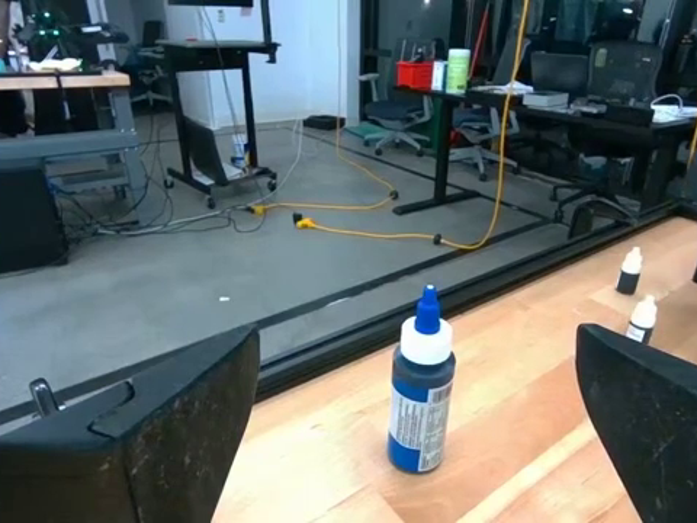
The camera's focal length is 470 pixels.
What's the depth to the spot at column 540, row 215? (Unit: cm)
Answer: It's roughly 293.7cm from the lens.
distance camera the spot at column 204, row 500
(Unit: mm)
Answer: I'd estimate 82mm.
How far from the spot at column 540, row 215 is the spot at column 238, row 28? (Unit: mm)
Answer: Roughly 2440mm.
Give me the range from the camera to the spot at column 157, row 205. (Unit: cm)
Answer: Maybe 296.6cm.
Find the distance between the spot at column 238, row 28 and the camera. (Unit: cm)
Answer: Maybe 334.8cm.
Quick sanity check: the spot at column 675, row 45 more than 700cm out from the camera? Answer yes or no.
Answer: No
